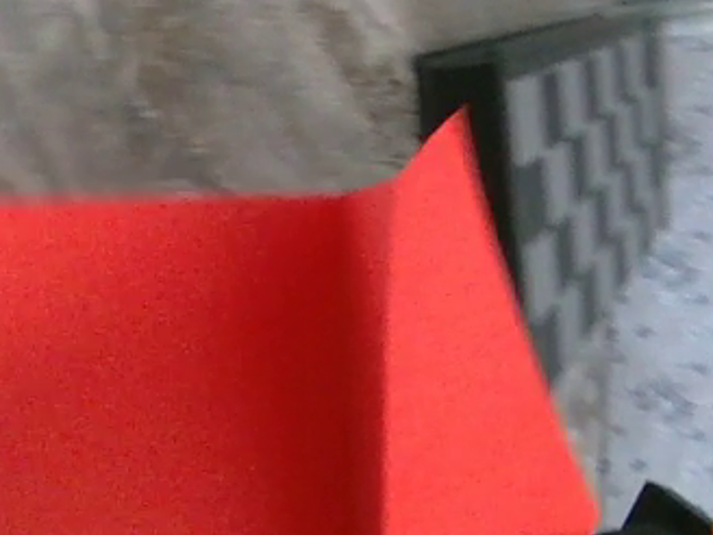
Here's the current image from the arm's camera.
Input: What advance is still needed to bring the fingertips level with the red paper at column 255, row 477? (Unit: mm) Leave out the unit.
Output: 58
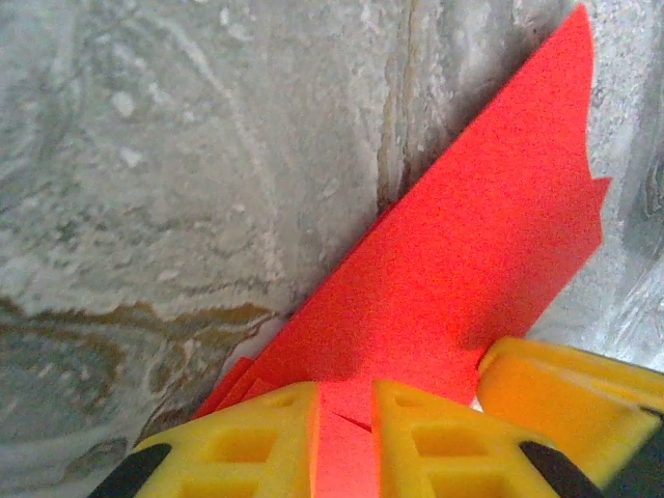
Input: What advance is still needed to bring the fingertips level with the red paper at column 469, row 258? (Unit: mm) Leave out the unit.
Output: 25
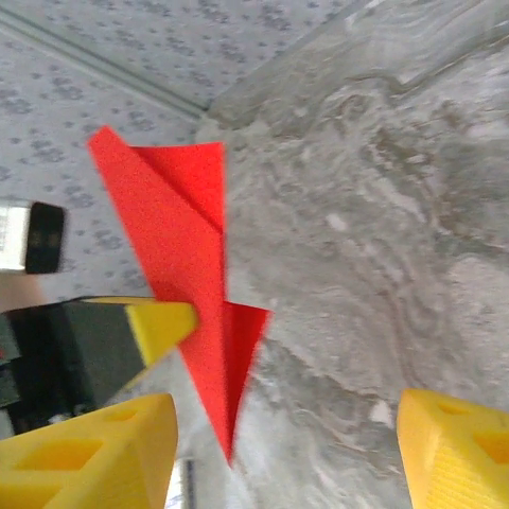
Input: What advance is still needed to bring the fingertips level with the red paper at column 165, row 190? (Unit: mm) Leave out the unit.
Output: 163
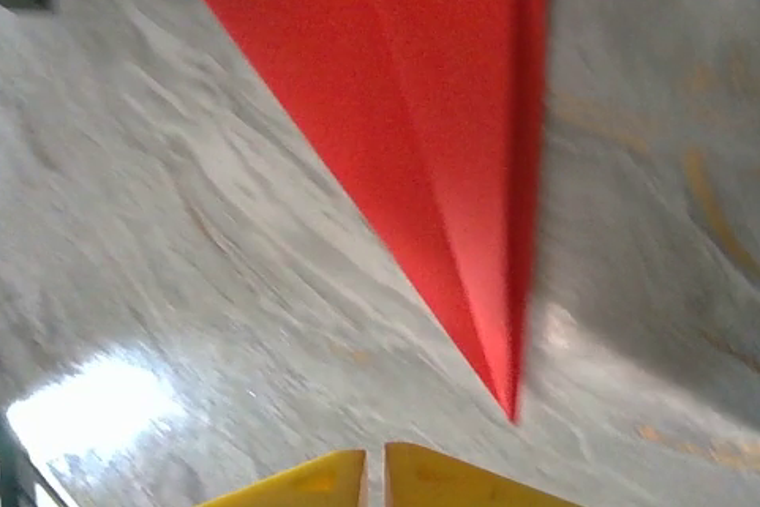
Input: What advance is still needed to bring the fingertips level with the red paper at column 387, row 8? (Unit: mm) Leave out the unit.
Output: 61
